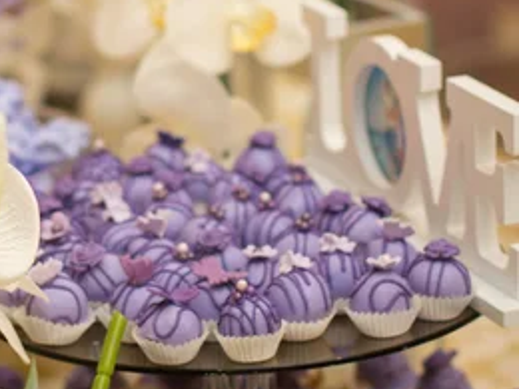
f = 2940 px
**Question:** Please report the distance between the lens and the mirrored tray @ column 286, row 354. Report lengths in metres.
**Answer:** 1.50

